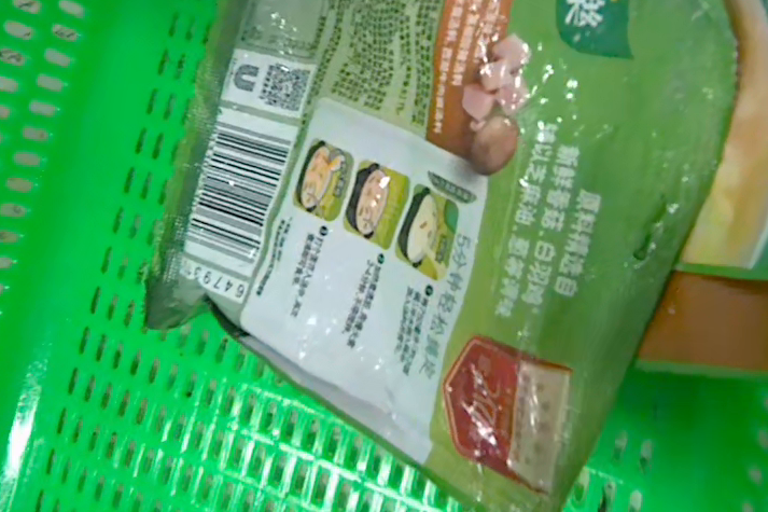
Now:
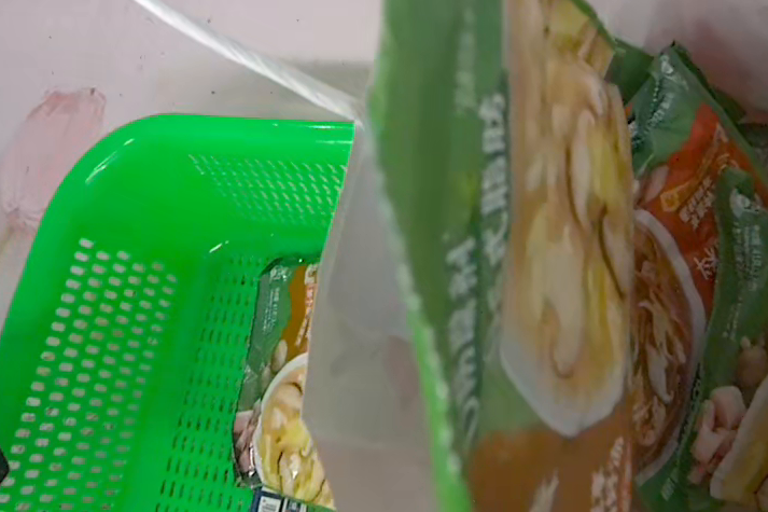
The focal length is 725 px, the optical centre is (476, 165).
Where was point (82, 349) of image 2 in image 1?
out of view
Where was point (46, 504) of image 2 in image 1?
out of view
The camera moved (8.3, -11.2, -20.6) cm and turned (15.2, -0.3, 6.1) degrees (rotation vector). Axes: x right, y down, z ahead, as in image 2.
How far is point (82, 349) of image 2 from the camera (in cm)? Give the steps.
Match in image 1: out of view, so can't triangulate
Depth by eye ≈ 39.8 cm
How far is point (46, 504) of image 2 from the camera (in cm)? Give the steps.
Match in image 1: out of view, so can't triangulate
Depth by eye ≈ 38.1 cm
